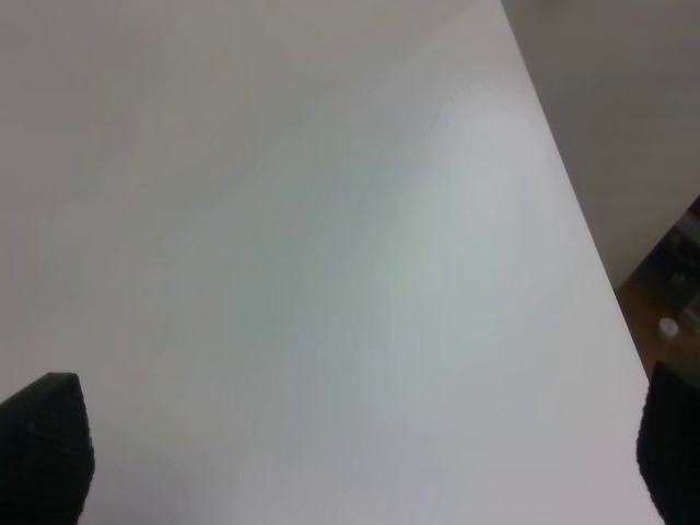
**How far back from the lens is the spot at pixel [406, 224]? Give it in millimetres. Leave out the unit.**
385

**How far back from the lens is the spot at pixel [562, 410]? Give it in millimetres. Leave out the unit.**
321

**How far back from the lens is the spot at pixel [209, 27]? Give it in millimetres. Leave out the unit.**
480

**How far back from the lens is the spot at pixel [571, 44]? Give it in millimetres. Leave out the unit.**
715

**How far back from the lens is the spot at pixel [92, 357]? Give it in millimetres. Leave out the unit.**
314

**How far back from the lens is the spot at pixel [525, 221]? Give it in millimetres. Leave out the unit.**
394

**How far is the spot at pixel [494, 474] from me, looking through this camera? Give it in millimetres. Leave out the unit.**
299

